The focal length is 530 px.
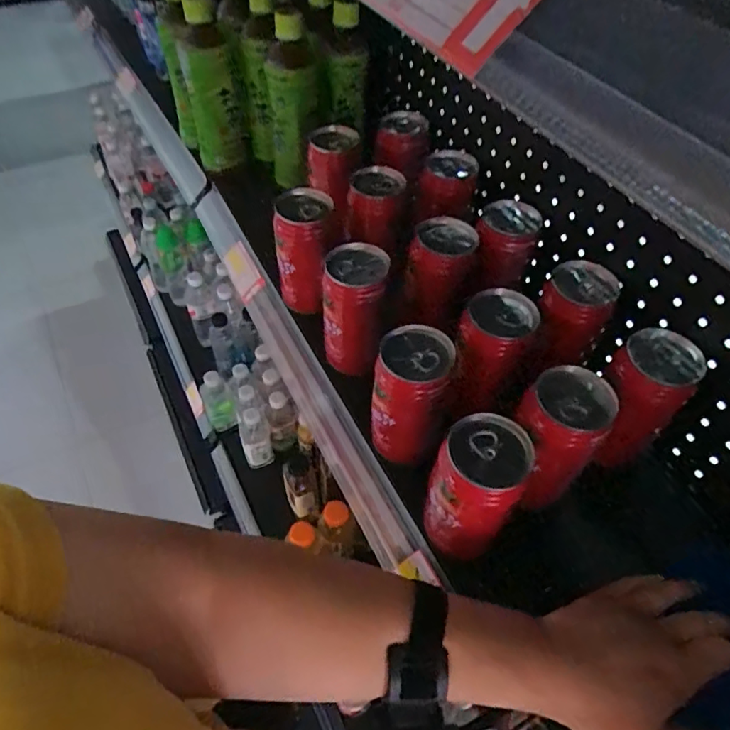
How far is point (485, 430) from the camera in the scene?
1.207ft

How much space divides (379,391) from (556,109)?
293mm

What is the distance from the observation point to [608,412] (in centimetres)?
37.7

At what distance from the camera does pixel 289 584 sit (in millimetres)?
323

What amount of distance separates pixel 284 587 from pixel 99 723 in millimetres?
134

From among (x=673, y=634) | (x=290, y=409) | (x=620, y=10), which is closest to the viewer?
(x=673, y=634)

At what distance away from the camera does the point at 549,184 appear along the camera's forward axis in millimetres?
502

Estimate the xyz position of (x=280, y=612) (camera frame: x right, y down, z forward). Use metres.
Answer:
(-0.050, 0.148, 0.316)

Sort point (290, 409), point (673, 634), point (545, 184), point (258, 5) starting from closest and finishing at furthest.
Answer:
point (673, 634)
point (545, 184)
point (258, 5)
point (290, 409)

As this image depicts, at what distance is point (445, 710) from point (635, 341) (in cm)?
30.5

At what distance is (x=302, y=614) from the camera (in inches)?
12.55

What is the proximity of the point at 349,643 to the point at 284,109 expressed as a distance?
0.61 m

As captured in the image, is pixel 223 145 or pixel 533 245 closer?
pixel 533 245

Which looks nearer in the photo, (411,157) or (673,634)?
(673,634)

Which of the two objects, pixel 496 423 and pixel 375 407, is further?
pixel 375 407

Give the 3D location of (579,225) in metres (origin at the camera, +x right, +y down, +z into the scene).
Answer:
(0.200, -0.130, 0.494)

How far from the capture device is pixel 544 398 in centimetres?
38.7

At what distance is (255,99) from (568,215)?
0.46m

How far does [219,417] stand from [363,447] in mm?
541

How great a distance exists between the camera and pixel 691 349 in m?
0.42

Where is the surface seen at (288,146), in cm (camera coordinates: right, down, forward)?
(-10.6, -30.4, 73.5)

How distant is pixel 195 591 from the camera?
303 mm

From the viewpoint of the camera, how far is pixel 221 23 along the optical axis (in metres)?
0.69
